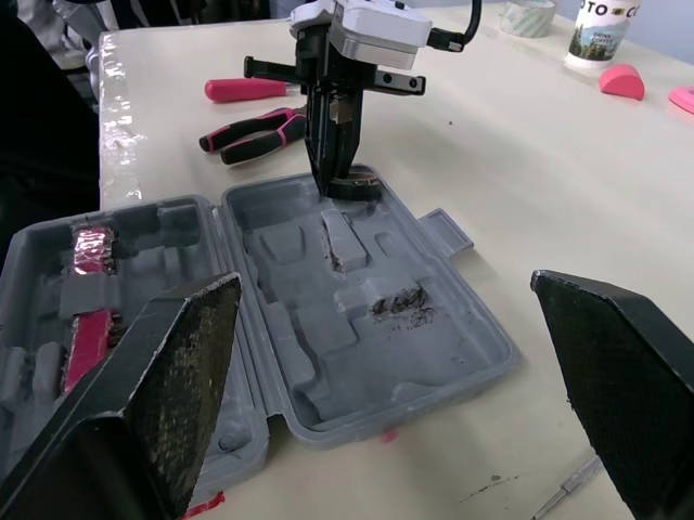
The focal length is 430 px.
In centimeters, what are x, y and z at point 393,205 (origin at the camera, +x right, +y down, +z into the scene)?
(3.5, -3.7, 30.5)

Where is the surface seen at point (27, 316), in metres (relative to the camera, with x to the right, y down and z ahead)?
(-0.177, 0.034, 0.238)

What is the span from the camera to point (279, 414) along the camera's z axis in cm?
19.9

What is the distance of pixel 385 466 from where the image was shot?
0.604 ft

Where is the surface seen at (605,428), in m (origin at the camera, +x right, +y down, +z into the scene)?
(0.046, 0.030, 0.073)

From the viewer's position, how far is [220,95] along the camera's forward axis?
17.82 inches

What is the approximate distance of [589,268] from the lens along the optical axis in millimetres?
273

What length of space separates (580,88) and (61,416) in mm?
592

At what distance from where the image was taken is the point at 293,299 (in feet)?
0.821

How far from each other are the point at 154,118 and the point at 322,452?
39.0cm

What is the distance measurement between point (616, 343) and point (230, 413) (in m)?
0.165

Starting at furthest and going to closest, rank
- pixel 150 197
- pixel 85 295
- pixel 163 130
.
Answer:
pixel 163 130
pixel 150 197
pixel 85 295

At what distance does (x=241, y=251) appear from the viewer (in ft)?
0.873

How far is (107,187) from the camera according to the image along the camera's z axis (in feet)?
1.155

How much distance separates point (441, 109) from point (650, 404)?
1.400 feet

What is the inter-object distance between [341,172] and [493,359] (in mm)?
157

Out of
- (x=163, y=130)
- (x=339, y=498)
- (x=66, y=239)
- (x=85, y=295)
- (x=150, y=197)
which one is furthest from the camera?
(x=163, y=130)

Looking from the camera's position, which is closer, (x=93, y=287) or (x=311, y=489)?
(x=311, y=489)

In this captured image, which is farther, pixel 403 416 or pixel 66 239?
pixel 66 239

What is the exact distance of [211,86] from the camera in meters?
0.447

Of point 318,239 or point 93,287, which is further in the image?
point 318,239

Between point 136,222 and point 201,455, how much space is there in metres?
0.251

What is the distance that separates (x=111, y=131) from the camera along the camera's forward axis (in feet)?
1.387
